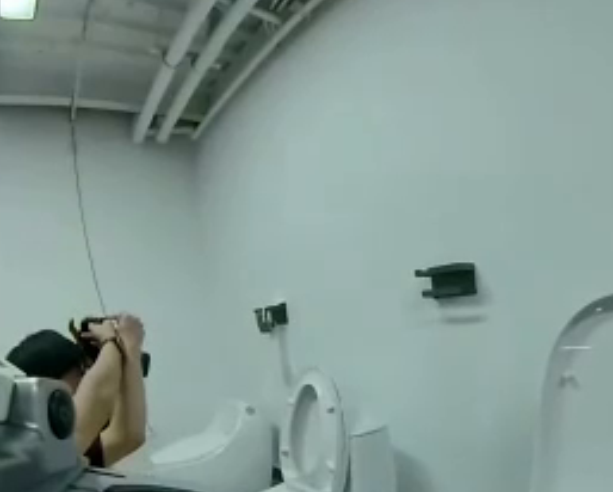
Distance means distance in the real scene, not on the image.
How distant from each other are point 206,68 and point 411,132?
4.918 ft

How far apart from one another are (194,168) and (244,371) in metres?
1.711

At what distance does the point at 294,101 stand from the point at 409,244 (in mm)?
1110

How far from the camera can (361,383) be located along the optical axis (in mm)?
1447

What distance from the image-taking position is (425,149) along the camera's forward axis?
4.077ft

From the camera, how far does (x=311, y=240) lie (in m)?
1.770

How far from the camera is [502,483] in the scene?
0.857 m

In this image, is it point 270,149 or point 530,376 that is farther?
point 270,149

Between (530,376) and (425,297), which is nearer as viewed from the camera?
(530,376)

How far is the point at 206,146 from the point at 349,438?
2.531 meters

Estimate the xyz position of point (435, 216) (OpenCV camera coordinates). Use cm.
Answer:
(41.9, -11.3, 118.3)

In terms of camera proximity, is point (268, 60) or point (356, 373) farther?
point (268, 60)

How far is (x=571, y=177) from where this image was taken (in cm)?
81.3

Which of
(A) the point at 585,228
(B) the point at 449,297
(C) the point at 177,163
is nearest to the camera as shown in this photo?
(A) the point at 585,228

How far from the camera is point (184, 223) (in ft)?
9.898

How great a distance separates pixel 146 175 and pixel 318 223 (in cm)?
185.0

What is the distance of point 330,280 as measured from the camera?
1636 mm

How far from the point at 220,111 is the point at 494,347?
2552 mm

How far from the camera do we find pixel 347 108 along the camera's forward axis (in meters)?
1.614

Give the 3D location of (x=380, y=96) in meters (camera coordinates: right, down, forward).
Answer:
(0.263, -0.600, 1.453)

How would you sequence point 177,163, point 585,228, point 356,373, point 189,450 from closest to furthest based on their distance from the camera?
point 585,228 < point 356,373 < point 189,450 < point 177,163

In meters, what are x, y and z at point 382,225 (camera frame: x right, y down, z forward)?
(0.281, -0.082, 1.383)

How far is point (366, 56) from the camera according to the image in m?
1.546
